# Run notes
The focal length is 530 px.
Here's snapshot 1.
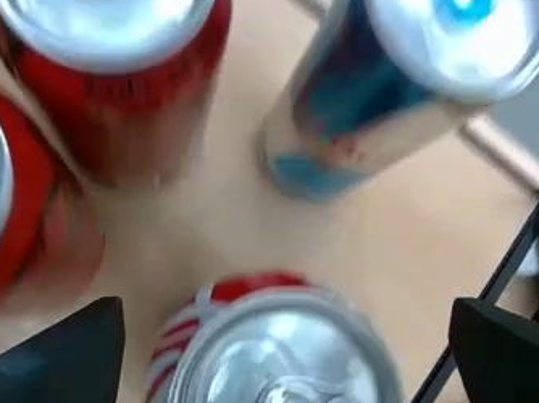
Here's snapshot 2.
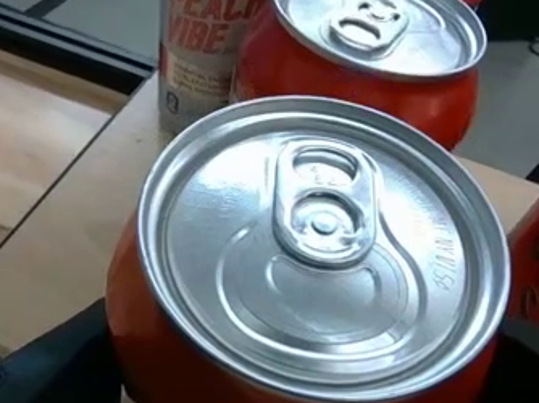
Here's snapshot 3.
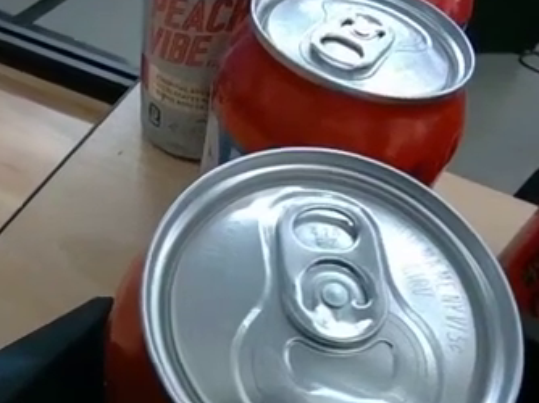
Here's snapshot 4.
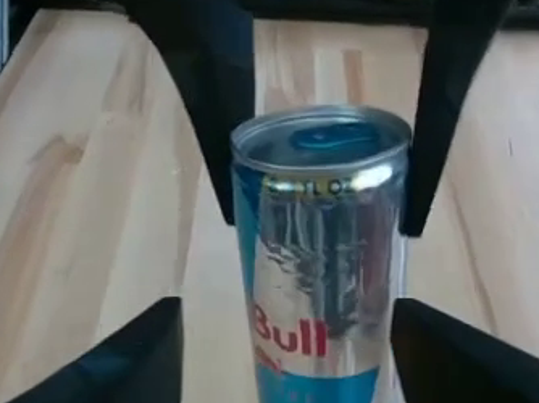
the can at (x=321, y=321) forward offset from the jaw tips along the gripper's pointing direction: 3 centimeters
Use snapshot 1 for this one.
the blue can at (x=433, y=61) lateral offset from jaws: right: 3 centimeters
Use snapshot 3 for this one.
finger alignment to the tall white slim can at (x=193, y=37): left: 3 centimeters, then up: 6 centimeters
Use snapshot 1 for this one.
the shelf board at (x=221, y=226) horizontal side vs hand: left
